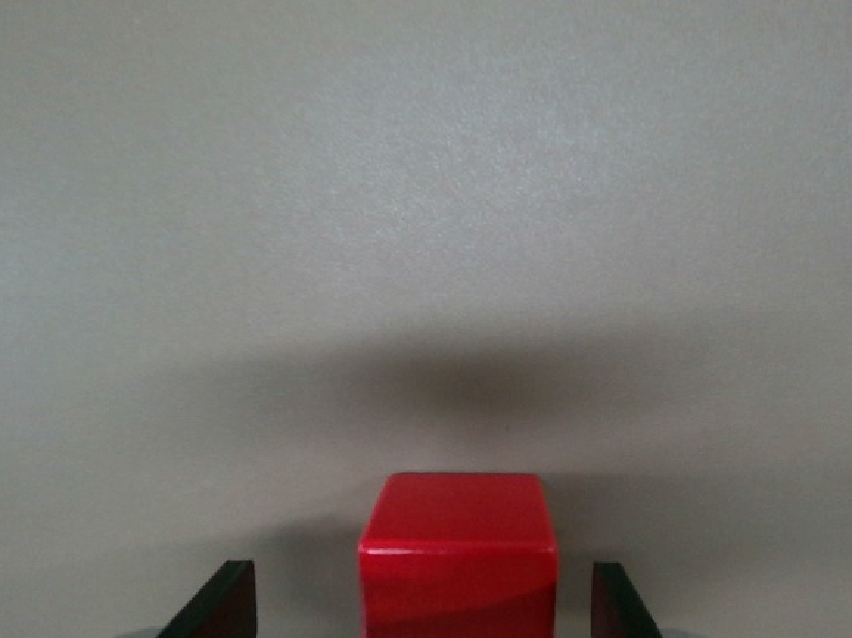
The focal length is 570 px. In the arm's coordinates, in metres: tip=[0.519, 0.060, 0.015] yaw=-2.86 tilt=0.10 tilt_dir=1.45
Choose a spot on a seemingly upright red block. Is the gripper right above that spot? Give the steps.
Seemingly upright red block: pixel (457, 588)
Going straight down, the gripper lands at: (425, 575)
Error right in the picture ≈ 0.010 m
Error up in the picture ≈ 0.013 m (measured in the arm's xy plane; from this camera angle, the point appears below the landing spot)
Picture right, in the arm's axes = (cos(yaw), sin(yaw)) = (cos(-2.86), sin(-2.86)) = (-0.961, -0.278)
Picture up, in the arm's axes = (-sin(yaw), cos(yaw)) = (0.278, -0.961)
Move = error right × picture right + error up × picture up = 0.010 × (-0.961, -0.278) + 0.013 × (0.278, -0.961) = (-0.006, -0.015) m
Target = tip + move = (0.519, 0.060) + (-0.006, -0.015) = (0.513, 0.045) m
Length of the move = √((-0.006)² + (-0.015)²) = 0.016 m
Lined up (within 0.02 m)? 0.016 < 0.02, so yes
